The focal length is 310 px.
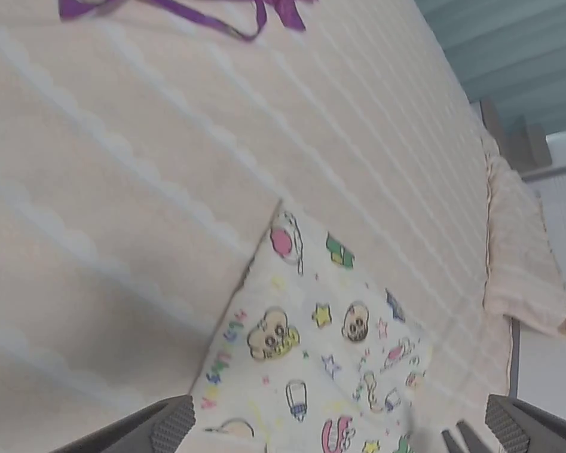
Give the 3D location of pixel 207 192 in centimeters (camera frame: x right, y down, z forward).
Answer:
(-6.6, -2.9, 27.0)

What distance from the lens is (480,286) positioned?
27.60 inches

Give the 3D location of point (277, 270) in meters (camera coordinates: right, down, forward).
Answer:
(-0.006, 0.037, 0.260)

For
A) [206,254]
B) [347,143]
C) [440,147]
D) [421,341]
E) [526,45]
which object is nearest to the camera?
[206,254]

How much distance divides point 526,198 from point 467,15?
861mm

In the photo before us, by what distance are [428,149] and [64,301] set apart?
2.261 feet

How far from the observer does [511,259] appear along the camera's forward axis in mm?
752

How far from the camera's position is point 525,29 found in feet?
3.250

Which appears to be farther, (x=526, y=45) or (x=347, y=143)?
(x=526, y=45)

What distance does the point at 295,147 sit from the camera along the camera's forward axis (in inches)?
13.93

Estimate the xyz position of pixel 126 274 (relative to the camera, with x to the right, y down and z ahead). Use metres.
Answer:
(-0.113, 0.033, 0.213)

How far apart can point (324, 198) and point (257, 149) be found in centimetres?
10.2

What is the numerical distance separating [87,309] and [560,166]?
1.795m

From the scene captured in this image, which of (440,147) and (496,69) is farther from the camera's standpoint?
(496,69)

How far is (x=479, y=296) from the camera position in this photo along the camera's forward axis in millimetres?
681

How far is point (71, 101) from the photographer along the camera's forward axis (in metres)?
0.209

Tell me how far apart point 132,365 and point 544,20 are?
1.735 m

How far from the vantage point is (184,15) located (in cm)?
28.9

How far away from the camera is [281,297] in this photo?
252 mm

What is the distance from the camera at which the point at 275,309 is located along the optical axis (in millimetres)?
245

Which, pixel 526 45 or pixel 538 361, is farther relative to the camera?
pixel 526 45

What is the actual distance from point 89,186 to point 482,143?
126.4cm

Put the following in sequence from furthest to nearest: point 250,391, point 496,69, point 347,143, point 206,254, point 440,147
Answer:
point 496,69, point 440,147, point 347,143, point 206,254, point 250,391
